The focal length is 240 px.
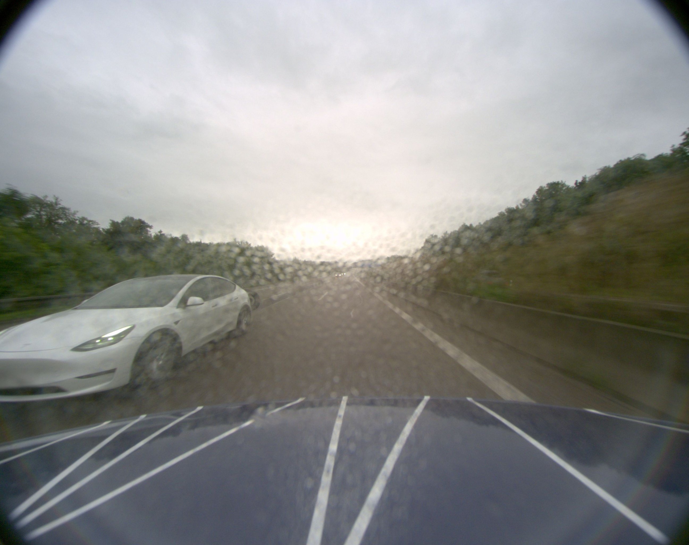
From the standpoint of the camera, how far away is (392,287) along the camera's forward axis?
17586 mm

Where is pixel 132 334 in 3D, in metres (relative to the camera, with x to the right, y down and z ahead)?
(-2.93, 0.81, 3.31)

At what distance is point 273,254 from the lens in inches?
1998

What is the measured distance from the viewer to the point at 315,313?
10.1 metres

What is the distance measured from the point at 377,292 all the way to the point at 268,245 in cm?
3764

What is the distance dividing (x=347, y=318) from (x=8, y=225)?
20787 mm

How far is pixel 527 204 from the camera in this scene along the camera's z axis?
70152 mm

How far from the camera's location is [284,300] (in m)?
15.3

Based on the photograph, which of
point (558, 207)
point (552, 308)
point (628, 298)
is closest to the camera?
point (628, 298)

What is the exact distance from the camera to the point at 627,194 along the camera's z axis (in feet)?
114

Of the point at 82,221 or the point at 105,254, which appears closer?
the point at 105,254

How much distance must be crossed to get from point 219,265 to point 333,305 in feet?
83.8

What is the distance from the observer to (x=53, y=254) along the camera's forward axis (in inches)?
622

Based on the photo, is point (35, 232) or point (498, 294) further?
point (35, 232)

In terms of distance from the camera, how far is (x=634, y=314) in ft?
11.3

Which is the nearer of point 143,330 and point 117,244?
point 143,330

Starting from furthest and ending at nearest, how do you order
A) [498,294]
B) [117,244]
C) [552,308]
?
[117,244]
[498,294]
[552,308]

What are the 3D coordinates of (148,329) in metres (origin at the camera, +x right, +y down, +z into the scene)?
(-2.85, 0.79, 3.50)

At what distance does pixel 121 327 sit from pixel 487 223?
287 feet

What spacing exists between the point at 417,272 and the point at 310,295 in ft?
26.9

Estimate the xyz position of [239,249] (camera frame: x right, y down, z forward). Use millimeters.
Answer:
(-17297, -4129, 39343)

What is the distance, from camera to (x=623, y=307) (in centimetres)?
387

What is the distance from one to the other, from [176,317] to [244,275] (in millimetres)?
37202
